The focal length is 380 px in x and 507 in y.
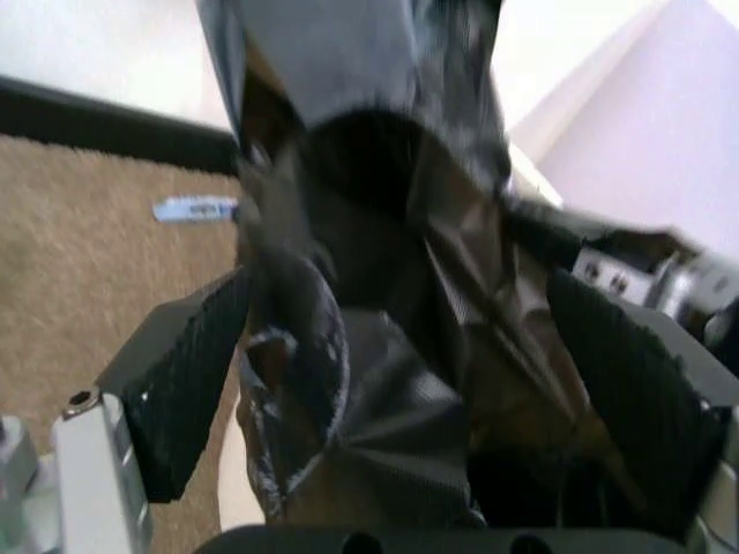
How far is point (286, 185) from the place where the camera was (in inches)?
5.95

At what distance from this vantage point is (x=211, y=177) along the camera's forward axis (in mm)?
491

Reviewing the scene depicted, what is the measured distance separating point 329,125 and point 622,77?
0.66 meters

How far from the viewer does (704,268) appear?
0.14m

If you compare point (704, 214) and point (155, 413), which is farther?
point (704, 214)

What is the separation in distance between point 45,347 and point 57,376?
0.076 feet

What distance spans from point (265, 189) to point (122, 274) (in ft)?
1.00

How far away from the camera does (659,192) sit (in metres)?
0.56

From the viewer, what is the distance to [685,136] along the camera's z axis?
1.766ft

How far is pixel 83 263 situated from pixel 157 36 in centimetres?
18.3

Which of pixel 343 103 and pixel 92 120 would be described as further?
pixel 92 120

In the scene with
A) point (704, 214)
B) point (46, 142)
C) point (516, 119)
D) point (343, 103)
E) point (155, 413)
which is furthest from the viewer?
point (516, 119)

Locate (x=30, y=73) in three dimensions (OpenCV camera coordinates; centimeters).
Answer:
(-31.8, -14.6, 35.2)

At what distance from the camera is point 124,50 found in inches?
14.43

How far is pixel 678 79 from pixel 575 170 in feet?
0.54

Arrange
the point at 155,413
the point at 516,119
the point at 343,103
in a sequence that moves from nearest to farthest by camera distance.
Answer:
the point at 155,413 → the point at 343,103 → the point at 516,119

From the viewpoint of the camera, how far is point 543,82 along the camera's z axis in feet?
2.00

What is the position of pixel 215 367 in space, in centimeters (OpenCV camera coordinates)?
(-4.1, 1.8, 10.0)

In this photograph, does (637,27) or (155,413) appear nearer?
(155,413)

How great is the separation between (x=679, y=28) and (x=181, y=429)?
0.75m

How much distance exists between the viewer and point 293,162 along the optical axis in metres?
0.15

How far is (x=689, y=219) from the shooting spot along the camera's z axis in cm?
53.1

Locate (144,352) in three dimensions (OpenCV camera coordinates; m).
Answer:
(-0.048, 0.012, 0.081)
